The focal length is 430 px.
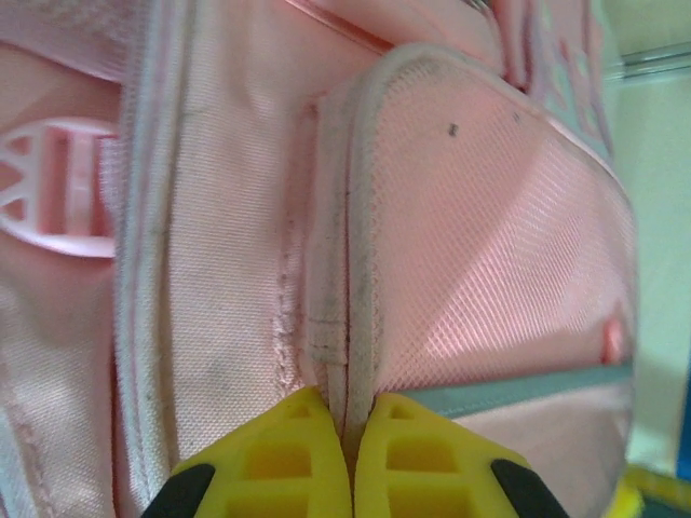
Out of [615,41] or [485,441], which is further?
[615,41]

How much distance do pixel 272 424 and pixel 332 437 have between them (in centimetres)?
1.2

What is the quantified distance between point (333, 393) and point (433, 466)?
0.082 feet

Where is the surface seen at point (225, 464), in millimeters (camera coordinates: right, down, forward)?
(-18, 31, 63)

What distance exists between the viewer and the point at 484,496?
0.055m

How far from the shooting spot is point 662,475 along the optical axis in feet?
0.733

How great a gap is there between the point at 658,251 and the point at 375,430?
2.381 ft

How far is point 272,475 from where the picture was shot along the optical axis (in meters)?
0.070

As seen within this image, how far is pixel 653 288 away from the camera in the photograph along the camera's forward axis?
62.6cm

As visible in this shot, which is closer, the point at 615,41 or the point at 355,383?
the point at 355,383

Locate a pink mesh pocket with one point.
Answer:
[485,215]

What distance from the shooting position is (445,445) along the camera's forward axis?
0.069m

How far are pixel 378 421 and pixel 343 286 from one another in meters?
0.028

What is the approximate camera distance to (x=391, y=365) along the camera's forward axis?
9.7 centimetres

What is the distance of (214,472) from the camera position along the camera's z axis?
61 millimetres

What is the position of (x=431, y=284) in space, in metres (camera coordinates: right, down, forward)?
(0.022, 0.007, 0.110)

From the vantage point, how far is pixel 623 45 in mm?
652

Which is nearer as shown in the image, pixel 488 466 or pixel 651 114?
pixel 488 466
